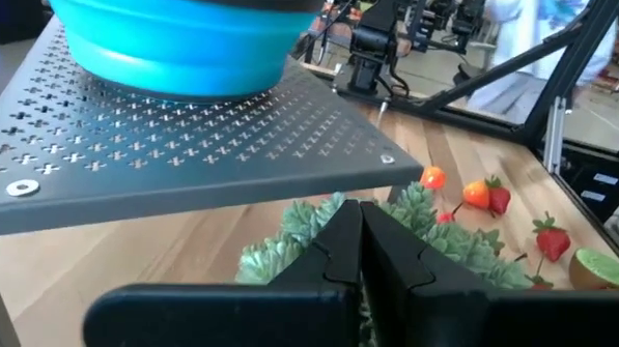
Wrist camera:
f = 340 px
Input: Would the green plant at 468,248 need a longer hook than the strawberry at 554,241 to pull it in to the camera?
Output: No.
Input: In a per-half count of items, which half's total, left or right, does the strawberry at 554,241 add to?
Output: Right.
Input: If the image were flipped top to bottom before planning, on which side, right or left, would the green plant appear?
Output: Right.
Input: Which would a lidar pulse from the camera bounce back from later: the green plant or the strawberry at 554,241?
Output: The strawberry.
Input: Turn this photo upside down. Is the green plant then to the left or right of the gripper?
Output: Left.
